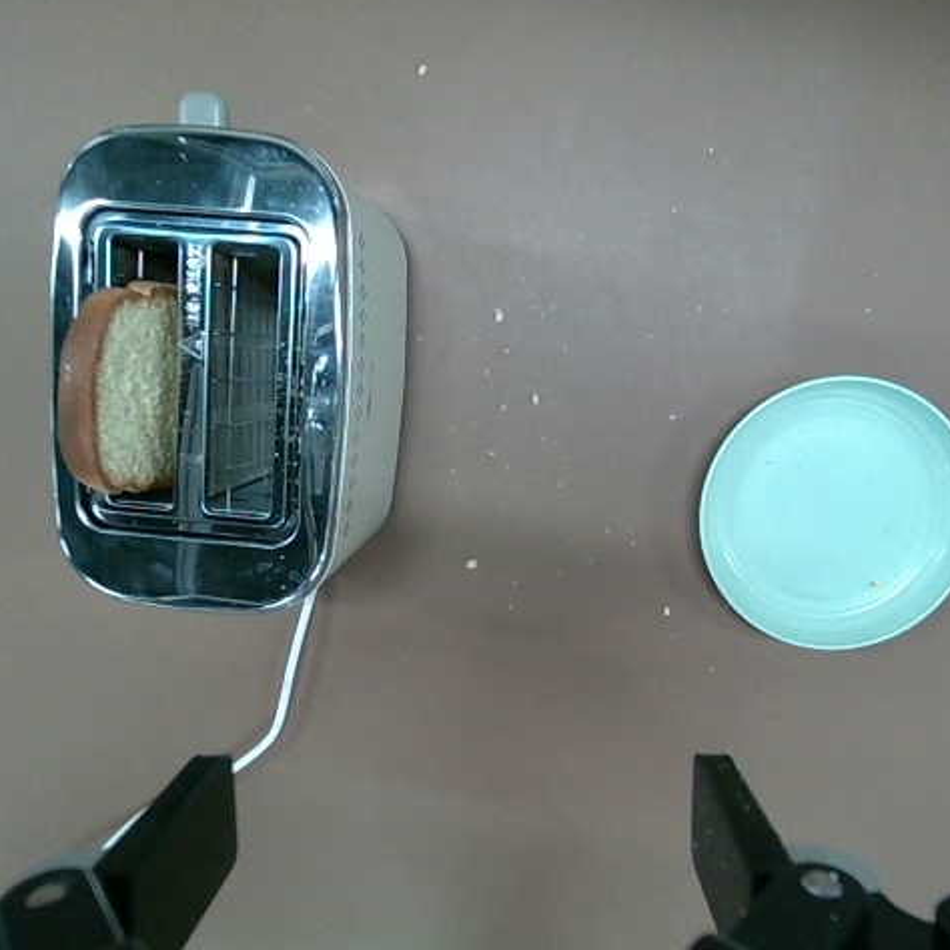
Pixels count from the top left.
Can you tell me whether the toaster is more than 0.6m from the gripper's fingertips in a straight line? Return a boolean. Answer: false
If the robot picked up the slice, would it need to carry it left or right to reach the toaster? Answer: right
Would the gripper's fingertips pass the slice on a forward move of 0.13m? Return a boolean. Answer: false
